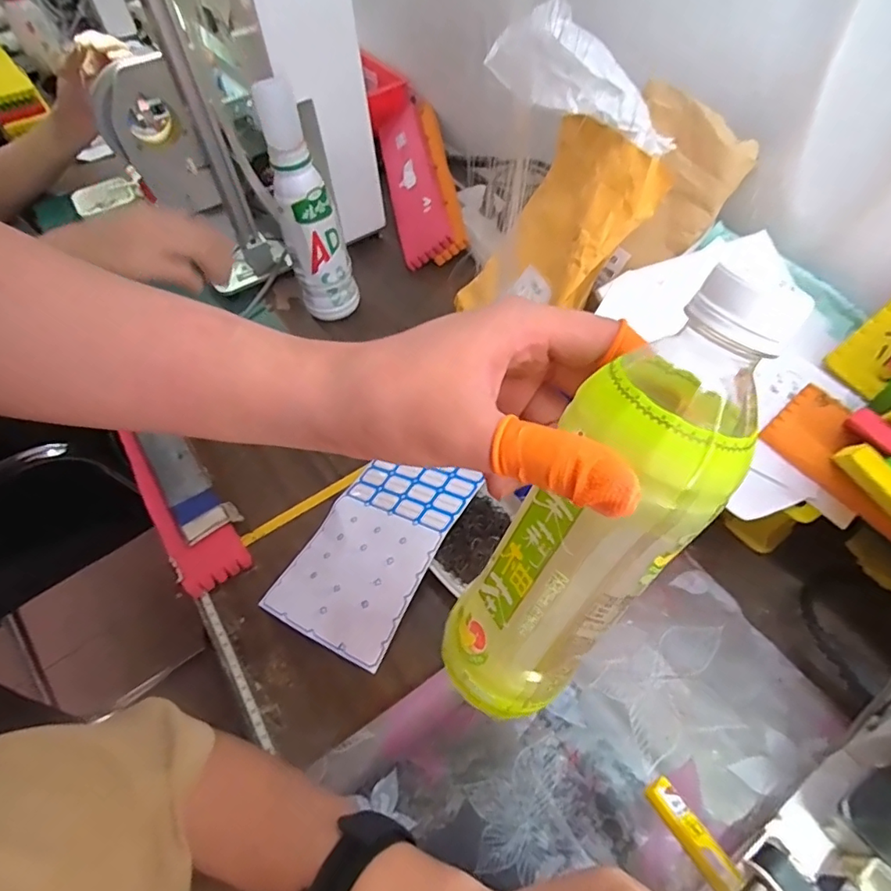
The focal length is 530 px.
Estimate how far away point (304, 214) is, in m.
0.54
